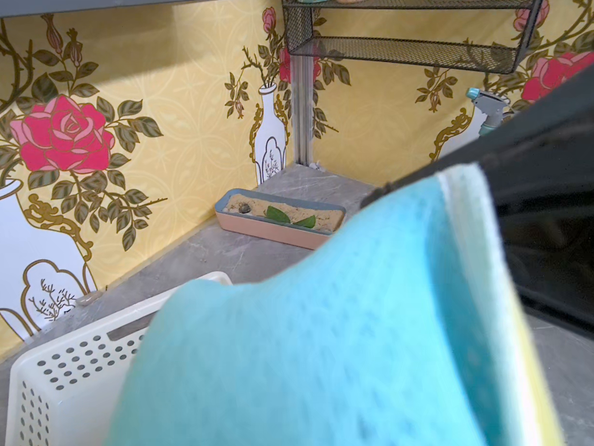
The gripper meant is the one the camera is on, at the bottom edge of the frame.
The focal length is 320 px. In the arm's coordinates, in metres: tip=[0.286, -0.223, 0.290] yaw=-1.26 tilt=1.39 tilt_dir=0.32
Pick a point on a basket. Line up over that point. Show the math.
Basket: pixel (59, 360)
Where the gripper would land: below the picture
Offset right in the picture: about -0.282 m
Offset up in the picture: about 0.184 m
Picture right, in the arm's axes = (cos(yaw), sin(yaw)) = (cos(-1.26), sin(-1.26)) = (0.306, -0.952)
Picture up, in the arm's axes = (-sin(yaw), cos(yaw)) = (0.952, 0.306)
Move = offset right * picture right + offset up * picture up = -0.282 * (0.306, -0.952) + 0.184 * (0.952, 0.306) = (0.089, 0.325) m
Goal = tip + move = (0.286, -0.223) + (0.089, 0.325) = (0.375, 0.102) m
Length of the move = sqrt(0.089^2 + 0.325^2) = 0.337 m
Lined up to begin with (within 0.02 m)? 0.337 >= 0.02, so no
